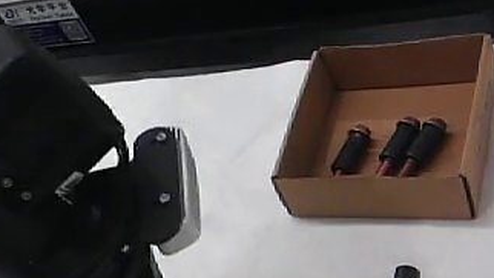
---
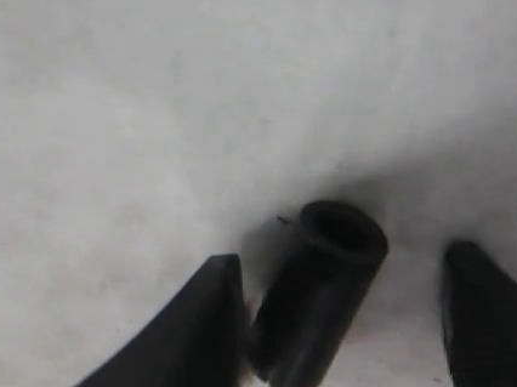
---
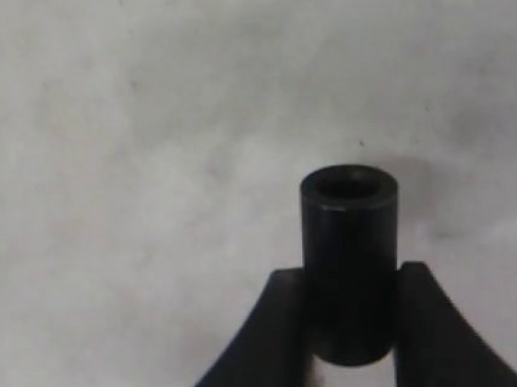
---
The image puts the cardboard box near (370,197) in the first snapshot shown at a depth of 22.1 in.
